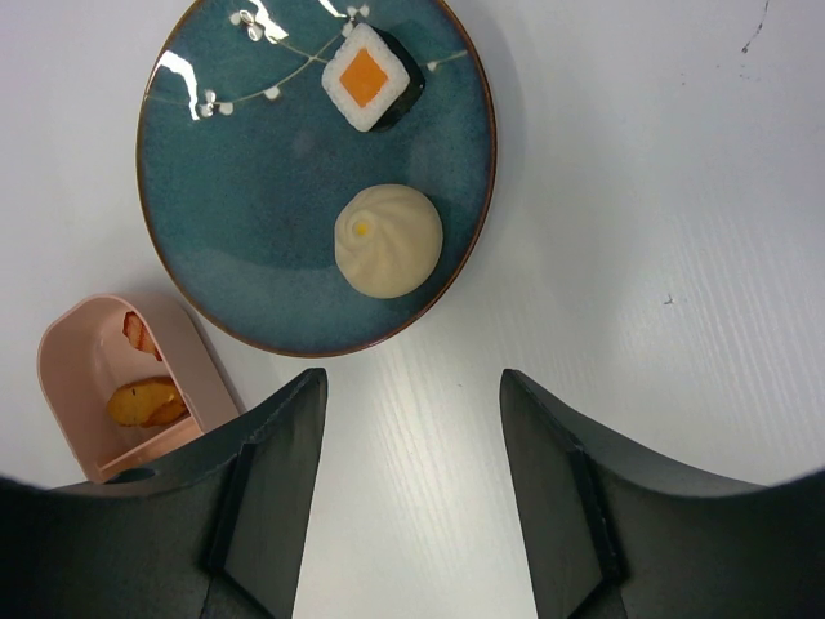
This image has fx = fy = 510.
To centre the plate at (x=232, y=168) in the frame, would a right or left pan of the camera help?
[A] right [B] left
=> B
Pulling a blind down over this picture from the top, which disappears first: the orange-topped cube at (x=370, y=78) or the beige bun at (x=388, y=240)?
[A] the beige bun [B] the orange-topped cube
=> B
Scanning upward from the bottom edge of the image, which of the orange-topped cube at (x=370, y=78) or the beige bun at (x=388, y=240) do you hit first?
[A] the orange-topped cube [B] the beige bun
=> B
